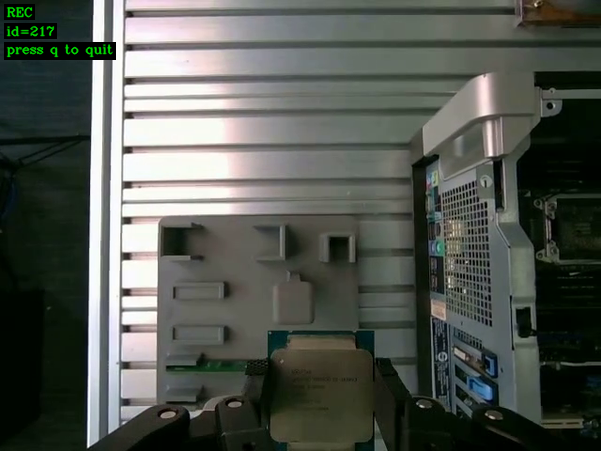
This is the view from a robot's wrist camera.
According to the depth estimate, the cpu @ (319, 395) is 15.1 centimetres from the camera.
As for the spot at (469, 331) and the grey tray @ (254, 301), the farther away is the grey tray @ (254, 301).
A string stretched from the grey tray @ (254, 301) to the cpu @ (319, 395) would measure 25.8 centimetres.
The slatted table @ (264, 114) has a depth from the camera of 42.2 centimetres.
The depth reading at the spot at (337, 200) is 41.6 centimetres.
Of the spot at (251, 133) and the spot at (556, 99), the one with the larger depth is the spot at (251, 133).
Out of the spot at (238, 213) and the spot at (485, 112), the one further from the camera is the spot at (238, 213).
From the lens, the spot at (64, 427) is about 122.0 centimetres away.
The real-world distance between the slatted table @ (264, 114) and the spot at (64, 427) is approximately 134.2 centimetres.
